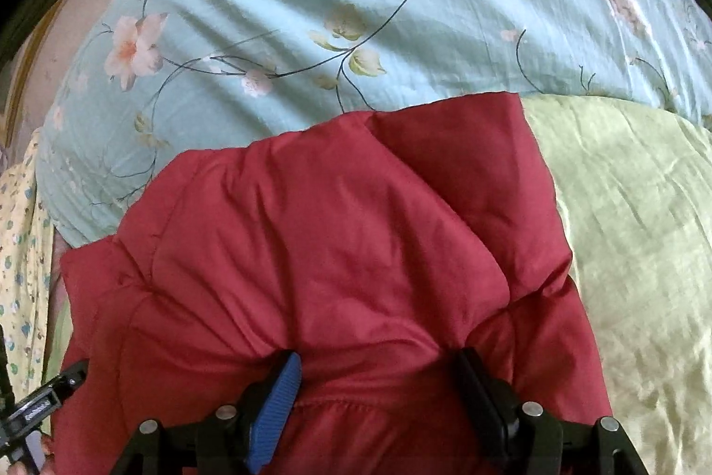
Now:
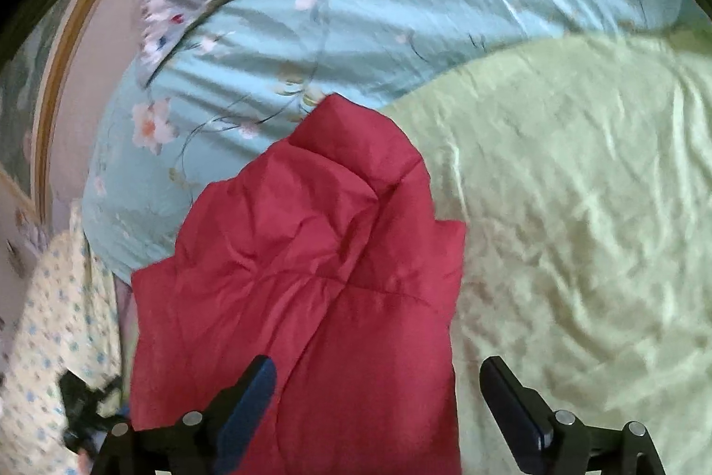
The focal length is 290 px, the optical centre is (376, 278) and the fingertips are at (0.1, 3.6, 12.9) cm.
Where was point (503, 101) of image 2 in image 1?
[613, 165]
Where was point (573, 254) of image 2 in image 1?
[686, 400]
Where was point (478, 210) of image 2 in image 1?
[597, 315]
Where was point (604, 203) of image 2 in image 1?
out of view
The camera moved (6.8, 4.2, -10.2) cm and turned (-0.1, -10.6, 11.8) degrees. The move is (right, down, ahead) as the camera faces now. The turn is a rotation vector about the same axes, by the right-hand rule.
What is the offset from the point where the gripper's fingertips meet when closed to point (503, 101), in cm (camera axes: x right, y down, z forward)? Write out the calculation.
Match in image 1: (613, 165)
Lens distortion: too large to triangulate
Depth by eye ≈ 22.3 cm
Right of the camera ≈ 12.3 cm
Down from the camera ≈ -17.1 cm
From the fingertips = (right, down, depth) − fingertips = (12.3, -17.1, 22.3) − (0.1, 3.6, 12.9) = (12.2, -20.7, 9.4) cm
Between the fingers? no
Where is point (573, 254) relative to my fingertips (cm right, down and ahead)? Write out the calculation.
Match in image 1: (686, 400)
Lens distortion: too large to triangulate
Depth by eye ≈ 14.1 cm
Right of the camera ≈ 11.6 cm
Down from the camera ≈ -1.4 cm
From the fingertips = (right, down, depth) − fingertips = (11.6, -1.4, 14.1) − (0.1, 3.6, 12.9) = (11.5, -5.0, 1.2) cm
Between the fingers? no
